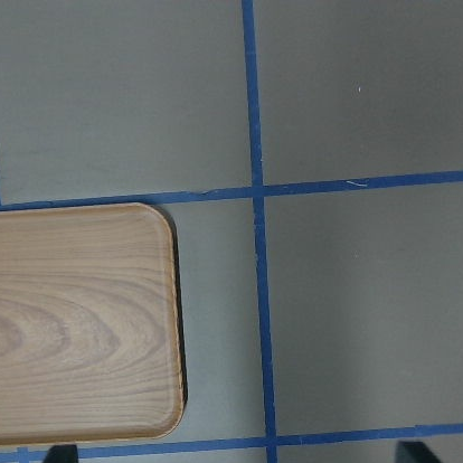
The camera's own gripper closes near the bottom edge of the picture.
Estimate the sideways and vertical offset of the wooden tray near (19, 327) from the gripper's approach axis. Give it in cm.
18.1 to the left, 3.4 down

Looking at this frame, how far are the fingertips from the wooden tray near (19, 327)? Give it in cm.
37.9

